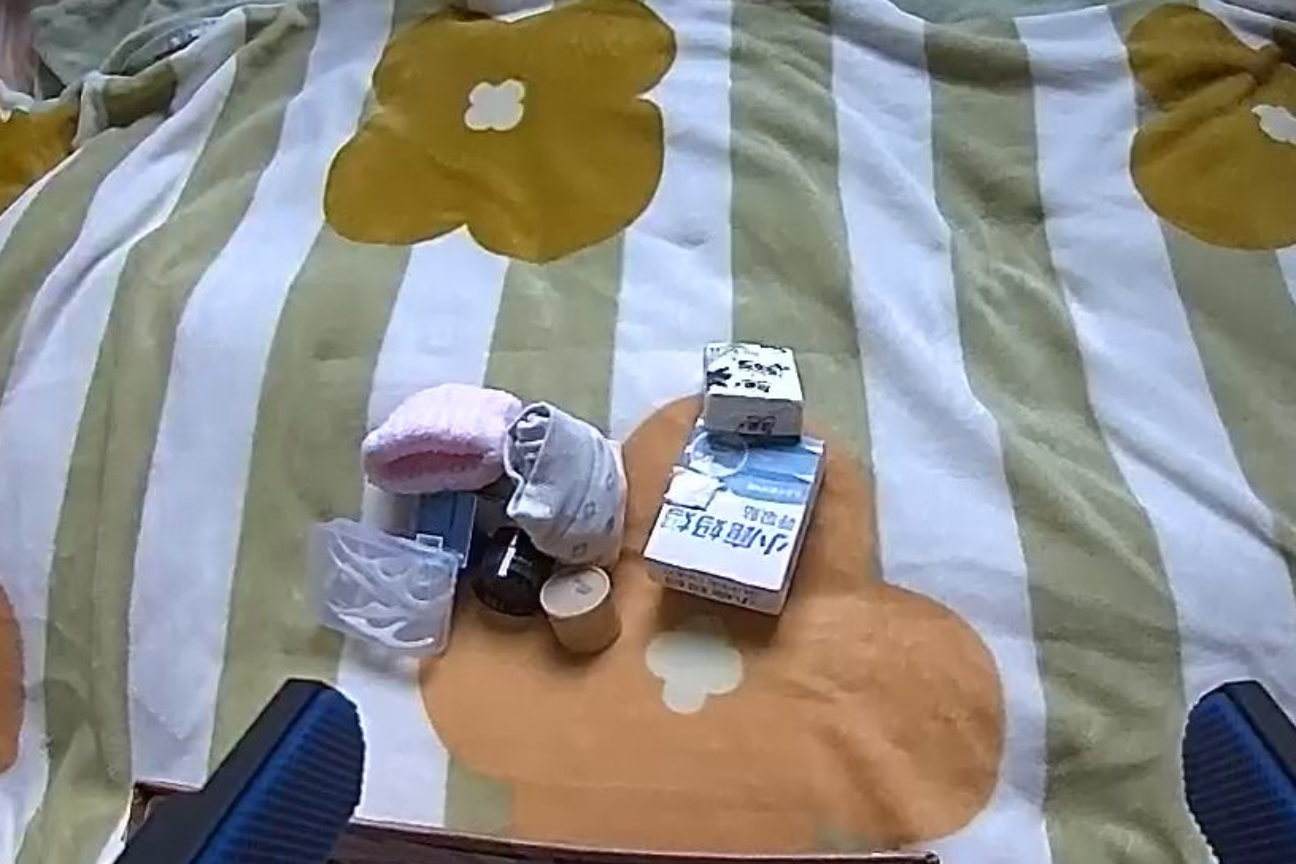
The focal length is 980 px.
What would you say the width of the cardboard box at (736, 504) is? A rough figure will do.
Around 0.07 meters.
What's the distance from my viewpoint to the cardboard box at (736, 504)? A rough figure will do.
Around 0.44 meters.
